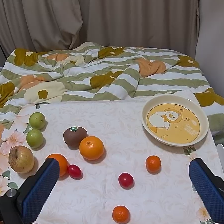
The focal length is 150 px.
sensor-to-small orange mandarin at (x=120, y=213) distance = 24 cm.
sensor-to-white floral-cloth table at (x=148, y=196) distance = 29 cm.
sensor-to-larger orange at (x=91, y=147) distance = 34 cm.
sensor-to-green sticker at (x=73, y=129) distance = 38 cm.
